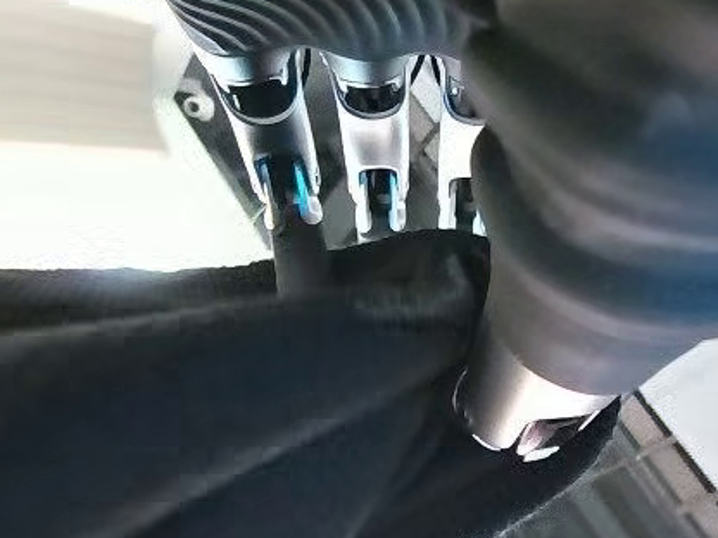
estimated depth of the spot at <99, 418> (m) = 0.07
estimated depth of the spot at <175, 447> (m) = 0.07
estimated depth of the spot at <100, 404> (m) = 0.07
